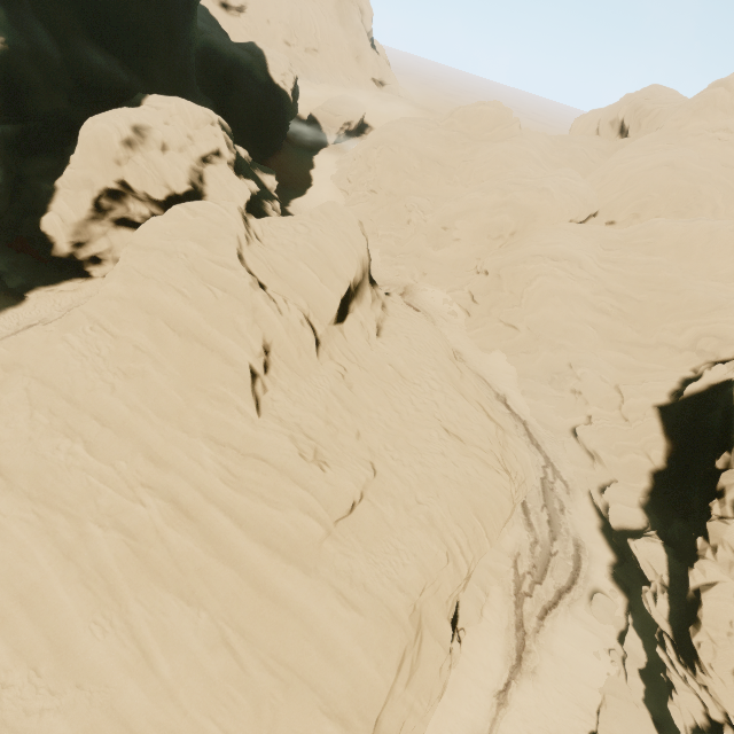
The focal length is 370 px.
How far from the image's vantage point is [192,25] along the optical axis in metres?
39.2

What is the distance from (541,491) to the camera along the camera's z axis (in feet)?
82.6

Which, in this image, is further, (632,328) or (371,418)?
(632,328)

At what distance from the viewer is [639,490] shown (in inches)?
906

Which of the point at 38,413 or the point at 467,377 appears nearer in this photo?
the point at 38,413

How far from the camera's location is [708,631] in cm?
1385

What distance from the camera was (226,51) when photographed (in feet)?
159

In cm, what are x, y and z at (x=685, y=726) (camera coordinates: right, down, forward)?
(1345, 1519, 1551)

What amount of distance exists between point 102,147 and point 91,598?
27369 millimetres

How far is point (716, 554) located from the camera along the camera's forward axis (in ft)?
49.3

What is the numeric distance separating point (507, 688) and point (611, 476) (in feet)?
46.4

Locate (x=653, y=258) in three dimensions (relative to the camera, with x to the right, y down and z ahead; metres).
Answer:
(23.12, -8.76, 29.66)

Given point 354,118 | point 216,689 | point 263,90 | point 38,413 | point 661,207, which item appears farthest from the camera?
point 354,118

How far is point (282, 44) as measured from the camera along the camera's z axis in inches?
3044

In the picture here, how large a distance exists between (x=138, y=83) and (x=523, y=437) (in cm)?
4612

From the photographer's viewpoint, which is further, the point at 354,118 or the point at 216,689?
the point at 354,118

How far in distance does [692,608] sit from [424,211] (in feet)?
128

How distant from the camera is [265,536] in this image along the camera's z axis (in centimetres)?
1200

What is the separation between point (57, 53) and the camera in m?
28.9

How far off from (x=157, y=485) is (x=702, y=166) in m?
48.3

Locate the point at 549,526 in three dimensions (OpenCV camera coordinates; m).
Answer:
(11.88, 10.39, 23.83)

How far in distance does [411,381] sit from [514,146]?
115 ft

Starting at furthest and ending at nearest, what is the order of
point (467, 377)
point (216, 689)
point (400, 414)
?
1. point (467, 377)
2. point (400, 414)
3. point (216, 689)
